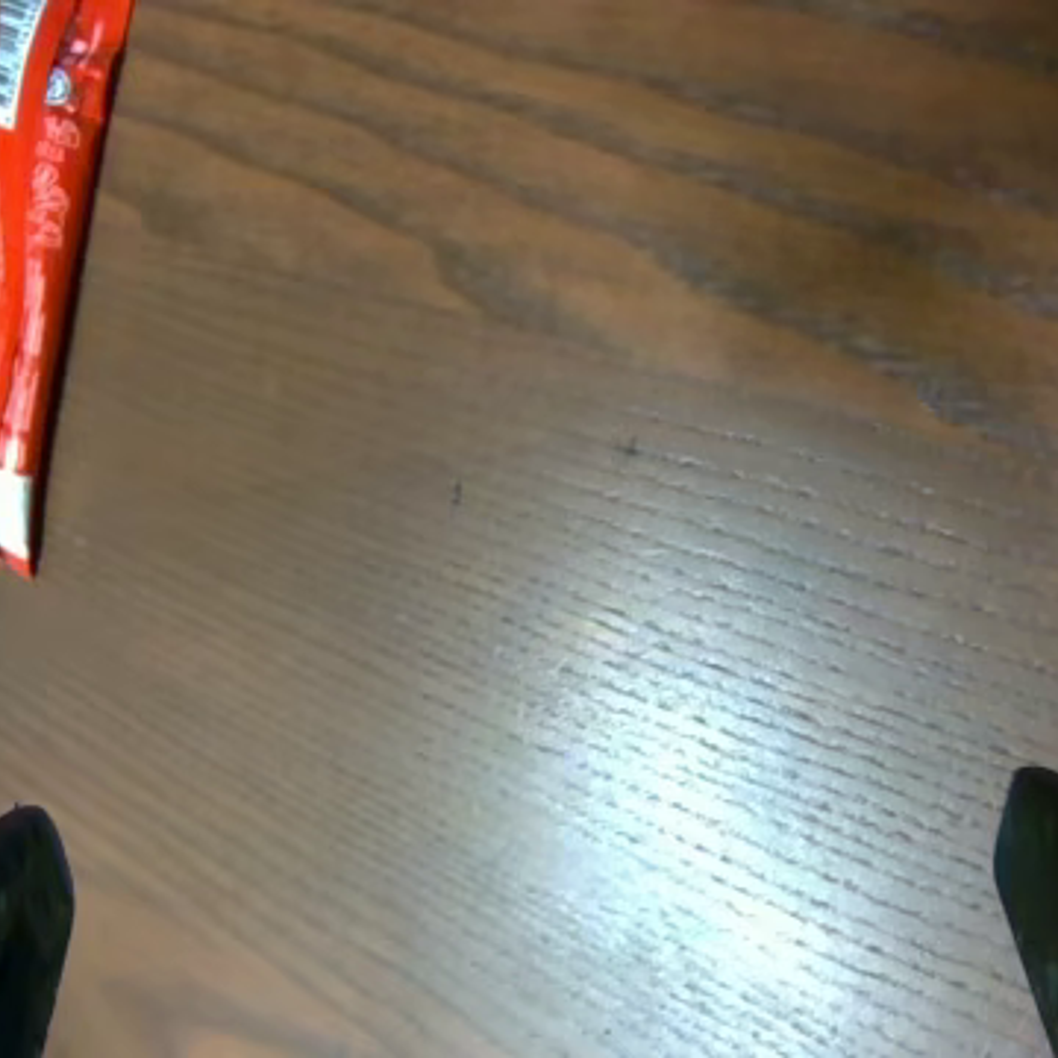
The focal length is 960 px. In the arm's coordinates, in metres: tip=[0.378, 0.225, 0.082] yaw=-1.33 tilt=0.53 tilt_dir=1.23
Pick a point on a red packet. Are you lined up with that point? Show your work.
Red packet: at (24, 339)
Going straight down, the gripper lands at: (730, 649)
Gap right in the image ≈ -0.173 m
Gap up in the image ≈ 0.060 m
Image right, in the arm's axes = (cos(yaw), sin(yaw)) = (cos(-1.33), sin(-1.33)) = (0.238, -0.971)
Image up, in the arm's axes = (-sin(yaw), cos(yaw)) = (0.971, 0.238)
Move = gap right * image right + gap up * image up = -0.173 * (0.238, -0.971) + 0.060 * (0.971, 0.238) = (0.017, 0.182) m
Target = tip + move = (0.378, 0.225) + (0.017, 0.182) = (0.395, 0.407) m
Distance to move = sqrt(0.017^2 + 0.182^2) = 0.183 m
Lined up (within 0.02 m)? 0.183 >= 0.02, so no
